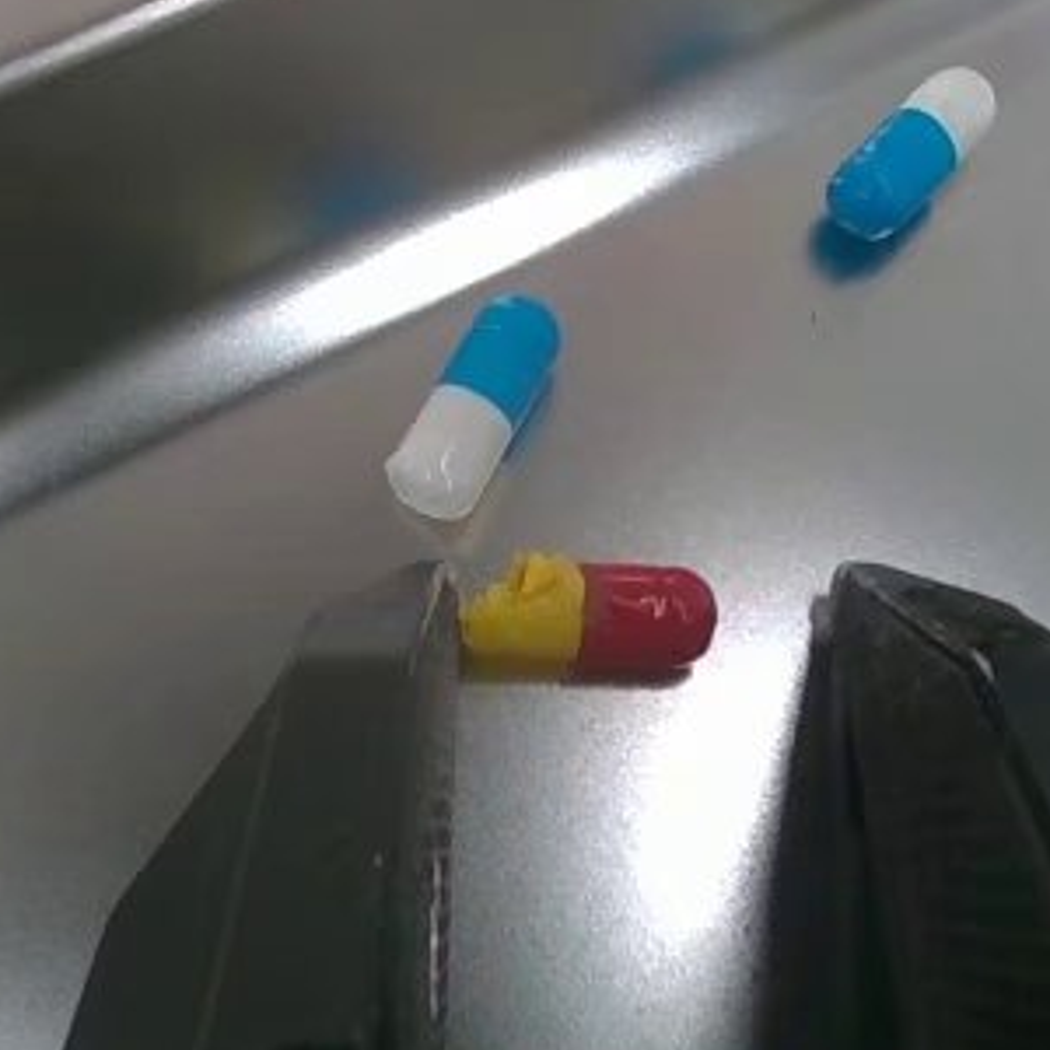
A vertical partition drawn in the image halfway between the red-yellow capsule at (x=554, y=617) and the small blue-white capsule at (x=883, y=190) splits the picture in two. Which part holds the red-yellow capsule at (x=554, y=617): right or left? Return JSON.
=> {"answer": "left"}
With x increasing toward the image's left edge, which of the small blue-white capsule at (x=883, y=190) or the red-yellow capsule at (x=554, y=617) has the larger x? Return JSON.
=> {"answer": "the red-yellow capsule"}
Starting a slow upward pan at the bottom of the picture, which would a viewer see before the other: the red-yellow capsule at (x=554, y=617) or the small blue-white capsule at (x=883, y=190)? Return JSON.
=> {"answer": "the red-yellow capsule"}
